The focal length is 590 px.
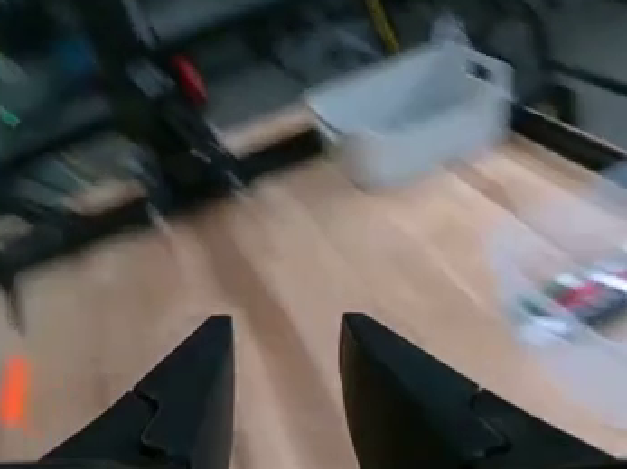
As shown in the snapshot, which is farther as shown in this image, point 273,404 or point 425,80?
point 425,80

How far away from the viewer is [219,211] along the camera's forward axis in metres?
0.713

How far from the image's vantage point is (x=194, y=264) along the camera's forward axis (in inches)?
24.88

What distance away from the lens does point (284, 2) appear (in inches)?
41.09

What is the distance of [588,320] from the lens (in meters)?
0.441

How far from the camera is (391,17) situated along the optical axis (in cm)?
315.3

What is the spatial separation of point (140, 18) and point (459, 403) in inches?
26.09

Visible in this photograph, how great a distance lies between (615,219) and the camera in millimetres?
533

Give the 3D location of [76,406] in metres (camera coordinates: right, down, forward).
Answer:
(-0.208, 0.152, 0.491)

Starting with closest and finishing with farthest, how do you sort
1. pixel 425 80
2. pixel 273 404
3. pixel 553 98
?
pixel 273 404, pixel 553 98, pixel 425 80

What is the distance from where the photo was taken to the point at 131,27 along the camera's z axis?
0.611 metres

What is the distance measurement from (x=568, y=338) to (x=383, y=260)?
0.175 metres

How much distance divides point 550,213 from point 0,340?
0.572 m

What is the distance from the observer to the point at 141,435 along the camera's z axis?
0.061 meters

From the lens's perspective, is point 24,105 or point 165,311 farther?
point 24,105

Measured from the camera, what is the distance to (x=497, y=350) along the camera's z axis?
1.456 feet

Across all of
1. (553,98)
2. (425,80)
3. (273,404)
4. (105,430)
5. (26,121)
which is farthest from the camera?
(26,121)

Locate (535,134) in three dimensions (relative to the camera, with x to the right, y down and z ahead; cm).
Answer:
(23.7, -10.8, 66.7)

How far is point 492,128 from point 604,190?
5.77 inches

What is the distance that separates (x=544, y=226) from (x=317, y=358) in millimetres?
239

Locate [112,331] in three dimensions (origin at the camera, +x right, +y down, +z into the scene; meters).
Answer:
(-0.202, 0.097, 0.568)

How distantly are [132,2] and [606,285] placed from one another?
20.58 inches

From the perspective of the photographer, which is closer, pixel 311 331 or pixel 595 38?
pixel 311 331
